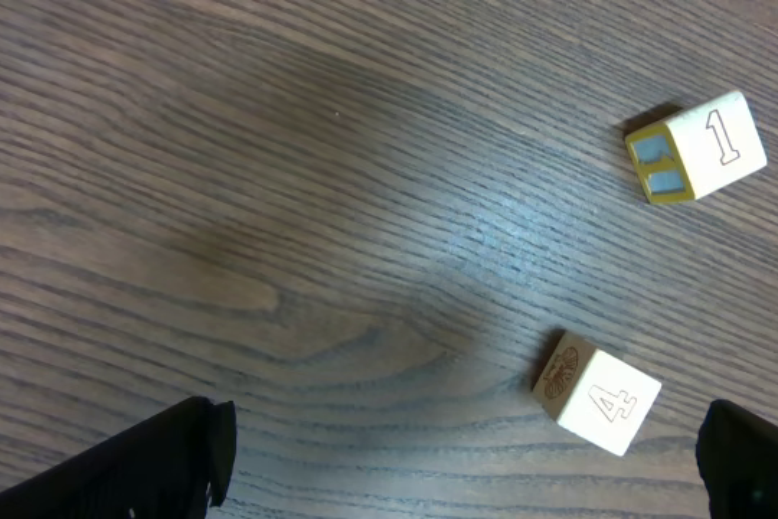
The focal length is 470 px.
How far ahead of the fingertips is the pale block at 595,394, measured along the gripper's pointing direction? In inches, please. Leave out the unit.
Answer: 2.2
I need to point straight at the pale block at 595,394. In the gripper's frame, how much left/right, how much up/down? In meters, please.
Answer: right by 0.052 / down by 0.041
